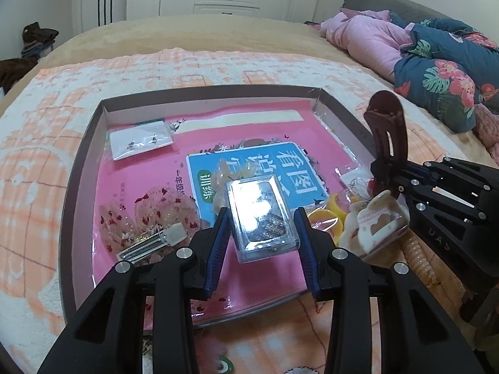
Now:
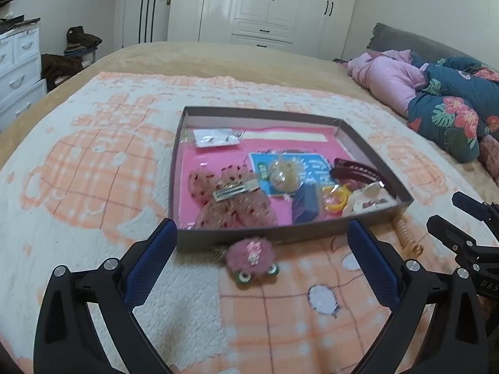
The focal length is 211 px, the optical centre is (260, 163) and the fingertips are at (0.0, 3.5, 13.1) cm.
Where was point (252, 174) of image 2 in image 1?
[180, 205]
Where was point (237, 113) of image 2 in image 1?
[175, 96]
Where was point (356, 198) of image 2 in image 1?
[359, 220]
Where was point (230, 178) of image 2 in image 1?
[142, 222]
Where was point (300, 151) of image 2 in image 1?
[265, 140]
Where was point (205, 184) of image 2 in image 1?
[109, 236]
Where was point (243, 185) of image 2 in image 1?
[161, 235]
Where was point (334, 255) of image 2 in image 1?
[320, 316]
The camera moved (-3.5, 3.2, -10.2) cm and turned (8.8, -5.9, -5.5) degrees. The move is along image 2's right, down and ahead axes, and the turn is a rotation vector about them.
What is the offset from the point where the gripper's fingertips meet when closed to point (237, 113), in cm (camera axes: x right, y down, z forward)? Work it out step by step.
Match in image 1: (175, 96)
Lens distortion: too large to triangulate
Depth ≈ 34.0 cm
Right of the camera ≈ -3.9 cm
Down from the camera ≈ -8.4 cm
Offset = (right, down, depth) − fingertips = (-3.9, -8.4, 34.0) − (0.0, 3.5, 13.1) = (-3.9, -11.9, 20.9) cm
Would the fingertips close on that exact spot? no
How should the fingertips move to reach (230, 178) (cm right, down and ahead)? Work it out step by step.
Match in image 1: (142, 222)
Lens distortion: too large to triangulate
Depth ≈ 21.6 cm
Right of the camera = (x − centre x) × depth / focal length = (230 − 260) × 21.6 / 211 = -3.1 cm
Down from the camera = (y − centre y) × depth / focal length = (178 − 163) × 21.6 / 211 = 1.5 cm
Offset = (right, down, depth) − fingertips = (-3.1, 1.5, 21.6) − (0.0, 3.5, 13.1) = (-3.1, -2.0, 8.5) cm
Would the fingertips close on that exact spot? no
